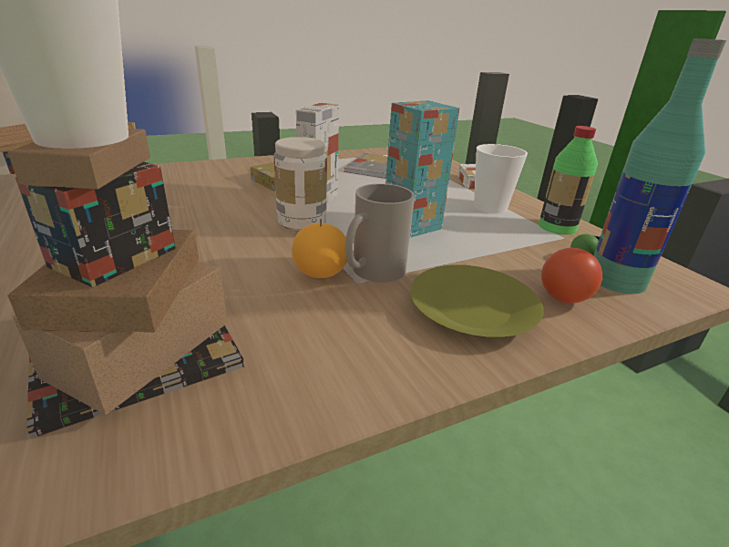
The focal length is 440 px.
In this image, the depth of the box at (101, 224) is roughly 33 cm.
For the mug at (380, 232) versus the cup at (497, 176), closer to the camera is the mug.
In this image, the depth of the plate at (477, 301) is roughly 55 cm.
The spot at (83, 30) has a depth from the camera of 28 cm.
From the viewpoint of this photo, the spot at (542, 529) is 116 cm away.
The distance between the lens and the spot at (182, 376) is 40 cm.
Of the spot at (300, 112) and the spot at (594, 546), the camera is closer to the spot at (300, 112).
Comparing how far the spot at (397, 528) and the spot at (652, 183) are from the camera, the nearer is the spot at (652, 183).
